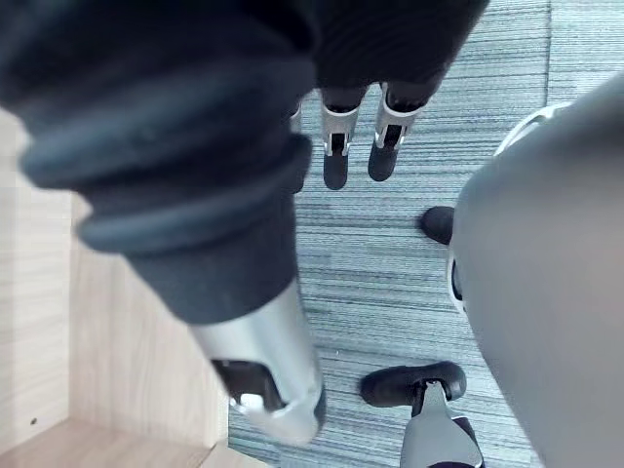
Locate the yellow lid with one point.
This image doesn't seem to have a yellow lid in it.

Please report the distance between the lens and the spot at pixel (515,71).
The range from the camera to the spot at pixel (515,71) is 50.9 cm.

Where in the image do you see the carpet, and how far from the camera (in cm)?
(390,283), 56.9 cm

